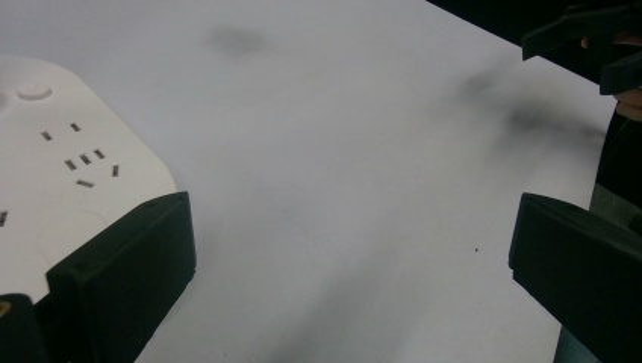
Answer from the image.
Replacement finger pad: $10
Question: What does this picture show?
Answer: A pale tabletop seen between two dark gripper fingers, with a white rounded board with small dark marks on the left and part of another dark gripper at the upper right.

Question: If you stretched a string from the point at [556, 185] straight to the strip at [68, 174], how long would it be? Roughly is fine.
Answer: 14 inches

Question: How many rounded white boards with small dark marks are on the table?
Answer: Just one

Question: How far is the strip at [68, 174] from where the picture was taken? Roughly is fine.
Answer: 6 inches

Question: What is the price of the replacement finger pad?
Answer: $10

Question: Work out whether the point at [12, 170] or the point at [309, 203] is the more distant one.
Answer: the point at [309, 203]

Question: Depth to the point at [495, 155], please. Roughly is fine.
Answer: 12 inches

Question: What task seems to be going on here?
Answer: It isn't clear, but the open gripper is over a table beside a white board, holding nothing.

